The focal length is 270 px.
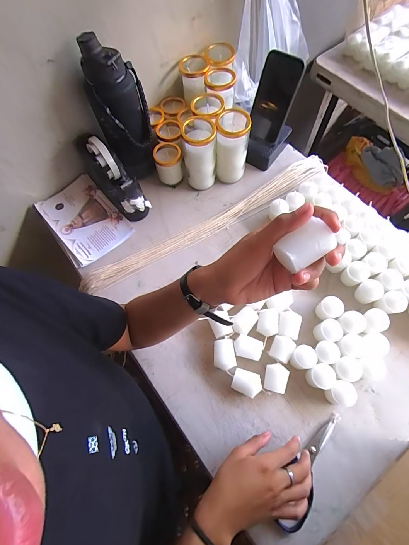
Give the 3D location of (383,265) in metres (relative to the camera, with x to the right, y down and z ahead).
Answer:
(0.339, -0.014, 0.507)

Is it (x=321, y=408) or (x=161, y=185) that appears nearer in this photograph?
(x=321, y=408)

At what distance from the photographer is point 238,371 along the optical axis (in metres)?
0.457

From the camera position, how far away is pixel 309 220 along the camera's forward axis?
9.00 inches

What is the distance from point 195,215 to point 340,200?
1.034 feet

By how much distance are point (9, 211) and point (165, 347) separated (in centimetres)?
48.1

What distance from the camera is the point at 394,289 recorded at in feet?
1.589

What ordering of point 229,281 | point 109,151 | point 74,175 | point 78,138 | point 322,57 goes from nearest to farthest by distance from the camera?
point 229,281, point 109,151, point 78,138, point 74,175, point 322,57

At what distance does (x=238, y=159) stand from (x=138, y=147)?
213mm

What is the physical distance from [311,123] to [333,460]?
1.087 metres

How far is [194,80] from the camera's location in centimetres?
62.0

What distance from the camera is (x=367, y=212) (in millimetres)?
551

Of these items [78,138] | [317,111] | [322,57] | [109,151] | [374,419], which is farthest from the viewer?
[317,111]

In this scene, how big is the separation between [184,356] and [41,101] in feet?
1.786

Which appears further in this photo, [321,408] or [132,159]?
[132,159]

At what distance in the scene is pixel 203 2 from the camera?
1.935 feet

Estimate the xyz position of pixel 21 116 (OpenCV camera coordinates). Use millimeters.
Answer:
(-338, -288, 492)

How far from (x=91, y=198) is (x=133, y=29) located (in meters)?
0.357

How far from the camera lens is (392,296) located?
47.3 centimetres

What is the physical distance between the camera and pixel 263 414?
451 mm

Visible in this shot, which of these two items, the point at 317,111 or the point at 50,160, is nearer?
the point at 50,160

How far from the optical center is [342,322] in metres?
0.472

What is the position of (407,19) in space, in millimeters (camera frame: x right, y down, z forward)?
(635, -792, 836)
